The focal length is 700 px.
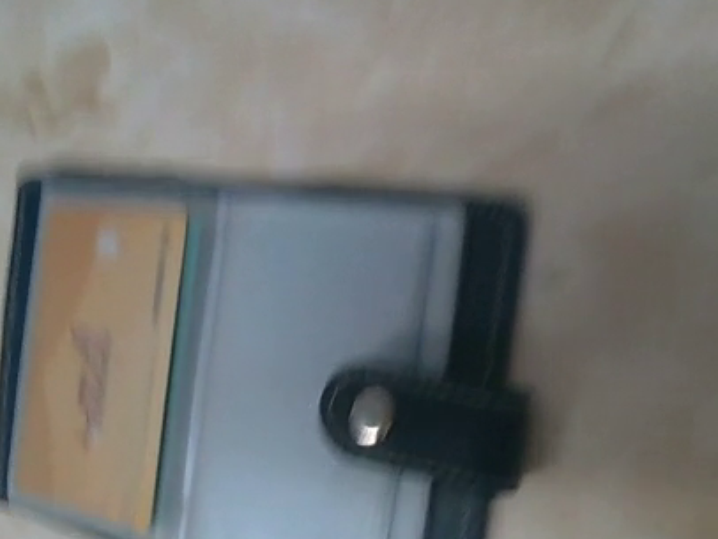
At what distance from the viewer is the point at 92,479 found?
19.5 centimetres

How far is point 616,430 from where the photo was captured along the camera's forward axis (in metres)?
0.14

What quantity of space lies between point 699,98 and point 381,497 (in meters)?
0.11

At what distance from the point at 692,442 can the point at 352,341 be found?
75mm

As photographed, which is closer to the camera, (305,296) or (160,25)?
(305,296)

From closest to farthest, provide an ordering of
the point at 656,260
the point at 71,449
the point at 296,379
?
the point at 656,260
the point at 296,379
the point at 71,449

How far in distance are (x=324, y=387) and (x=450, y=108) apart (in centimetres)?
7.1

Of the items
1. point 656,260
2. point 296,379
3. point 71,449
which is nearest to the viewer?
point 656,260

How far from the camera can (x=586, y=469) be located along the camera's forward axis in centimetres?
13.9

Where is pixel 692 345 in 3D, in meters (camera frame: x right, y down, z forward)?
(0.066, 0.015, 0.132)

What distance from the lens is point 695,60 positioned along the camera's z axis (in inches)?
5.47

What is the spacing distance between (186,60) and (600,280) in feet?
0.44

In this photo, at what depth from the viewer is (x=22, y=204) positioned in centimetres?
22.1

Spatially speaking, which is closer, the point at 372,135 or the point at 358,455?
the point at 358,455

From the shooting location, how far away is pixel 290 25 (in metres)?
0.19

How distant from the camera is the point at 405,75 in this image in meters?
0.17

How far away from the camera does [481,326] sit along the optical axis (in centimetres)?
14.9

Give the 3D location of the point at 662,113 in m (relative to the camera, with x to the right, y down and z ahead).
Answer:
(0.062, -0.032, 0.141)

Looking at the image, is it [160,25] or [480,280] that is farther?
[160,25]

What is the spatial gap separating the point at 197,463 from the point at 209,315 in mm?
38

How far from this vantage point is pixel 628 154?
0.470 feet

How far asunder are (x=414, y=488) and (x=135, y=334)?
0.09 metres

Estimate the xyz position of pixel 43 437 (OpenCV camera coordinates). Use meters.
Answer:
(-0.092, 0.049, 0.206)
